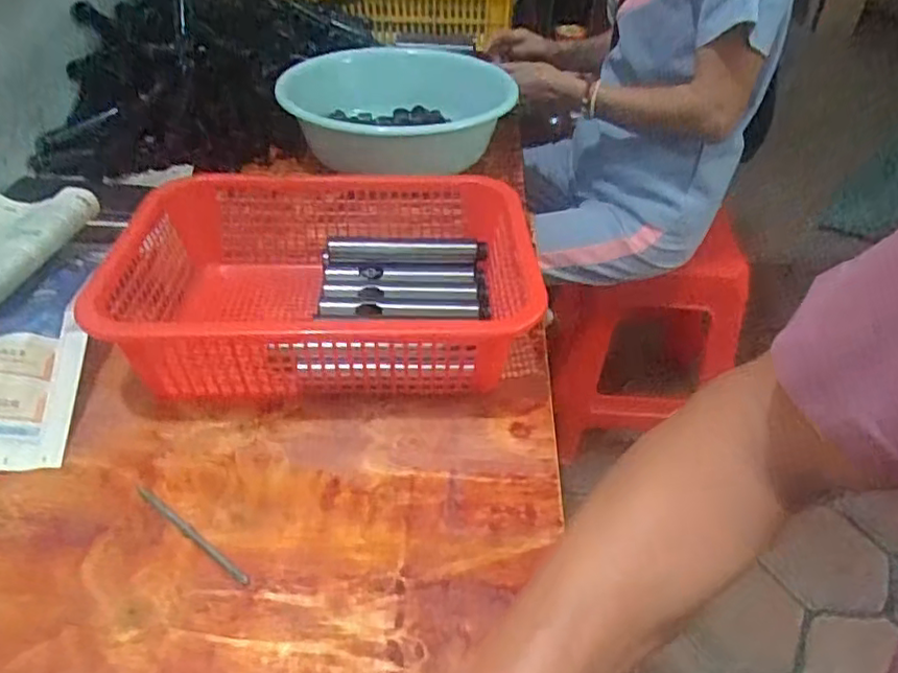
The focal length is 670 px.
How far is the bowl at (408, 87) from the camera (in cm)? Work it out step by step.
Endpoints: (275, 98), (519, 98)
Physical size ≈ 32.7 cm
Apparent size = 519 - 275 = 244 px
Distance = focal length × physical size / apparent size = 670 × 32.7 / 244 = 89.8 cm
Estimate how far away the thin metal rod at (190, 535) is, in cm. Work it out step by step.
Endpoints: (138, 487), (249, 585)
Physical size ≈ 9.4 cm
Apparent size = √((249 - 138)² + (585 - 487)²) = 148 px
Distance = focal length × physical size / apparent size = 670 × 9.4 / 148 = 42.6 cm
